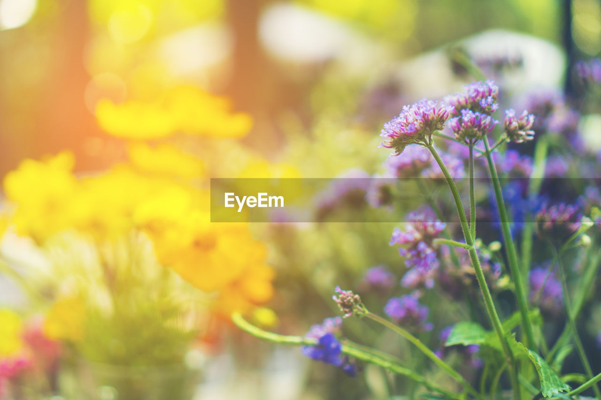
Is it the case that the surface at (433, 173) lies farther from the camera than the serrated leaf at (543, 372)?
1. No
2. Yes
2. Yes
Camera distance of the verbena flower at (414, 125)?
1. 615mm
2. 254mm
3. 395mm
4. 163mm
2. 254mm
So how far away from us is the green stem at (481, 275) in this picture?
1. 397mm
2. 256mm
2. 256mm
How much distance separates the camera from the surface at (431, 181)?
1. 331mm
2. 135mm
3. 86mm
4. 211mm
1. 331mm
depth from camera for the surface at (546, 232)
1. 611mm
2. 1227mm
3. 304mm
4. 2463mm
3. 304mm
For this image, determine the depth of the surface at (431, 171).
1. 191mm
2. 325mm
2. 325mm
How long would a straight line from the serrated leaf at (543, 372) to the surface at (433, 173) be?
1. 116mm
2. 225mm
1. 116mm
